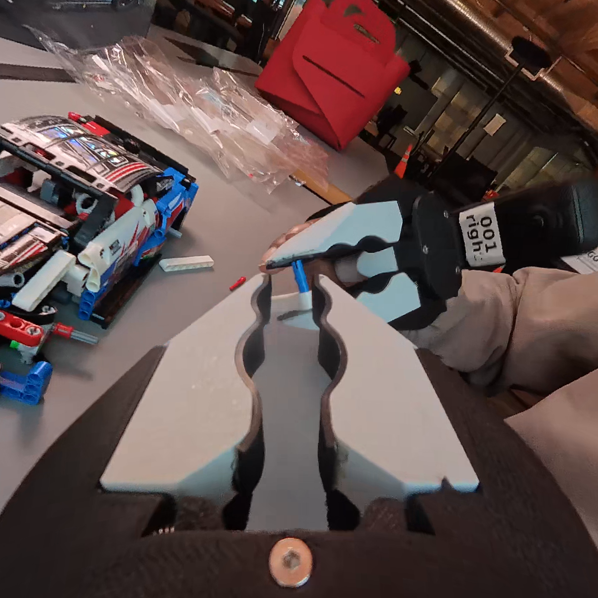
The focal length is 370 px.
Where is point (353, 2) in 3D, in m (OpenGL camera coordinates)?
(0.128, 0.704, -0.903)

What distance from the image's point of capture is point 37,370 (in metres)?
0.164

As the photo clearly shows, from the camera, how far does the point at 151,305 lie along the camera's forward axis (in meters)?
0.267

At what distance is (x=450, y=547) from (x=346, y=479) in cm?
2.3

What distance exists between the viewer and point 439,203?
0.258 meters

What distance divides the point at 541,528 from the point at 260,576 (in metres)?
0.045

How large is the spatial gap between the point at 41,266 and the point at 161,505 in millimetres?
193

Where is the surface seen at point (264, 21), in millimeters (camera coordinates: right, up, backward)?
(-255, 2022, -2751)

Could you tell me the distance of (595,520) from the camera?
0.232 metres

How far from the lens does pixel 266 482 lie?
0.692ft

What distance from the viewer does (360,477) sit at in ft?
0.221

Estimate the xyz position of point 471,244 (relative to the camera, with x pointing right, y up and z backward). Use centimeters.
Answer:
(11.9, 3.7, -25.8)

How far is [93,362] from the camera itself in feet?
0.685

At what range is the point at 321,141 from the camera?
1052mm

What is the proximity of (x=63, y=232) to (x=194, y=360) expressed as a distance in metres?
0.159

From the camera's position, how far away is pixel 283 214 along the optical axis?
55.2 cm

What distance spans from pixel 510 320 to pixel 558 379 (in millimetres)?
72
